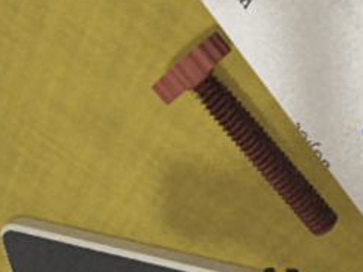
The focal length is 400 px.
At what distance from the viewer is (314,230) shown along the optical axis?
11.6 cm

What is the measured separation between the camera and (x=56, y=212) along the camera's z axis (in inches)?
7.18

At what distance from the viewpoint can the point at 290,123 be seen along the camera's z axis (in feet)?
0.396

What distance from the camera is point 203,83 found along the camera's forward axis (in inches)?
4.26

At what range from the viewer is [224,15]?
0.314 ft

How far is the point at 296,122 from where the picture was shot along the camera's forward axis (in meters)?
0.101

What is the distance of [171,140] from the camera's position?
0.464 ft

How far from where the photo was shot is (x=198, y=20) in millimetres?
118

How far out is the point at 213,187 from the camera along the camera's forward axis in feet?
0.471
